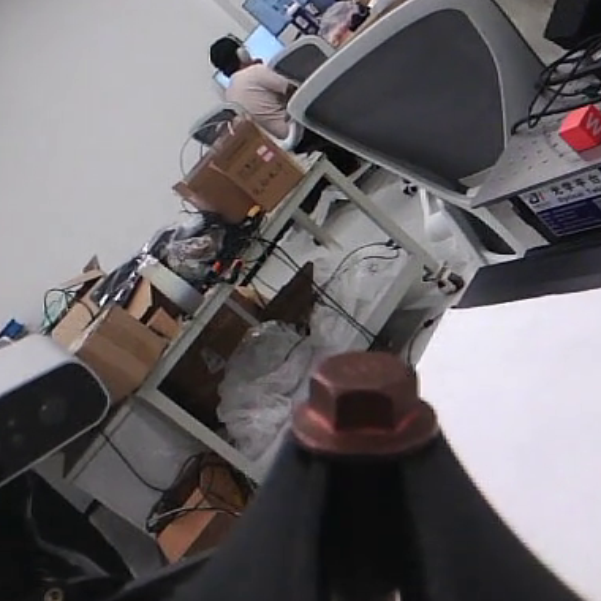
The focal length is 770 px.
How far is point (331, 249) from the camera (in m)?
2.90
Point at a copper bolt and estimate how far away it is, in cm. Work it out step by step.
Position in the image: (364, 410)
Edges: (304, 404), (426, 404)
Span in the image = 426 - 304 = 122 px
Real span: about 1.7 cm
Distance = focal length * real span / span in the image = 770 * 1.7 / 122 = 10.7 cm
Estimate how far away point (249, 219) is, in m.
2.25
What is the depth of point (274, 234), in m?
2.24
